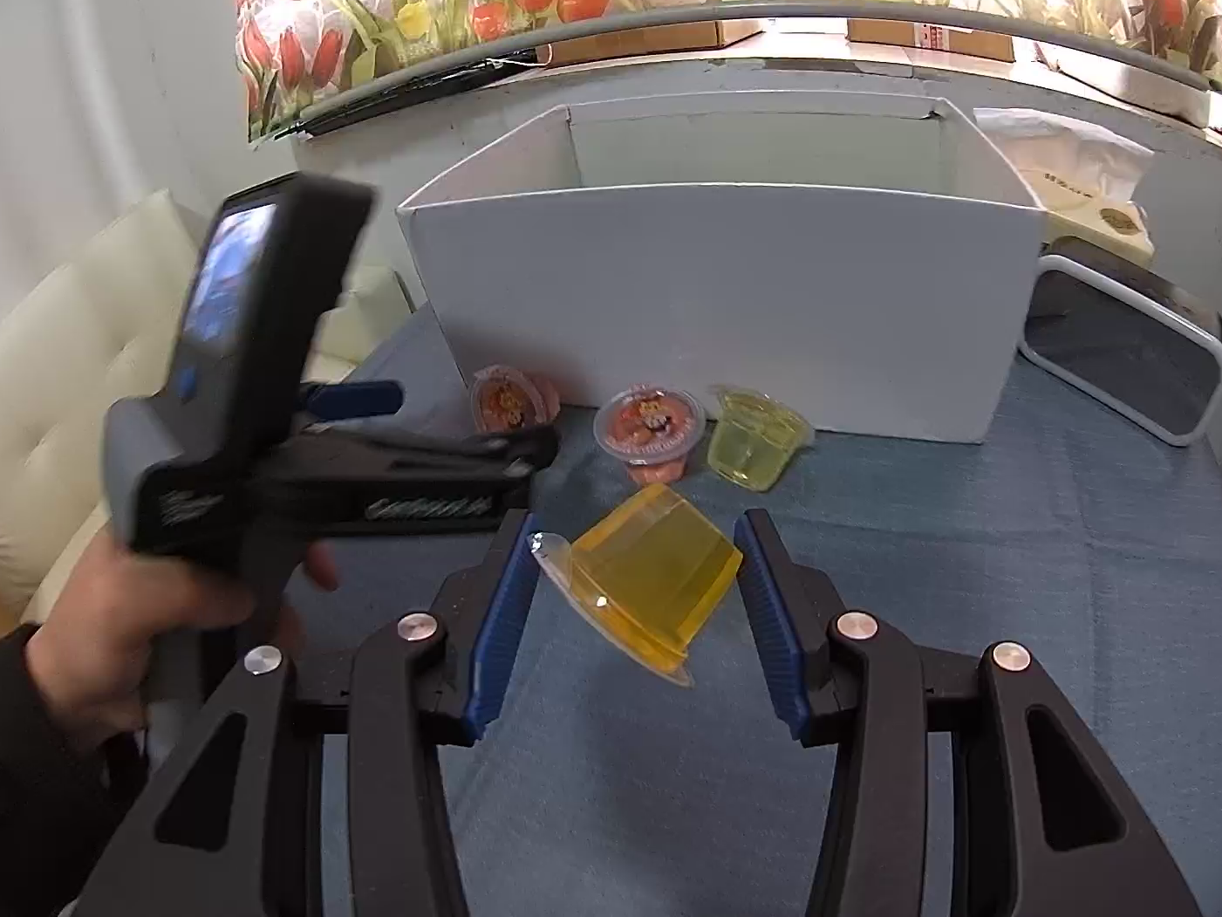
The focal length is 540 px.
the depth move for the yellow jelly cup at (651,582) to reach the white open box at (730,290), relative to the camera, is farther
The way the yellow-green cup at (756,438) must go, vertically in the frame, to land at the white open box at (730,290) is up.
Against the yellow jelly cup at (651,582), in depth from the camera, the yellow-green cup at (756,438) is farther.
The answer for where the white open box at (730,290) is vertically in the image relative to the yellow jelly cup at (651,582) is up.
